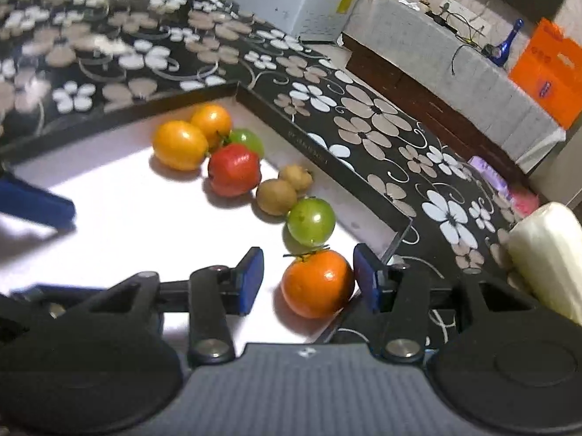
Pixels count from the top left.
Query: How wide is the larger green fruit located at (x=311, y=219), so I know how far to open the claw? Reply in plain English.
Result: My estimate is 29 mm.
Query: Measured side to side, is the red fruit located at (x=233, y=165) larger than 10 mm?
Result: yep
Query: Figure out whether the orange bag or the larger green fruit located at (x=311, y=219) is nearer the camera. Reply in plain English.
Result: The larger green fruit is nearer the lens.
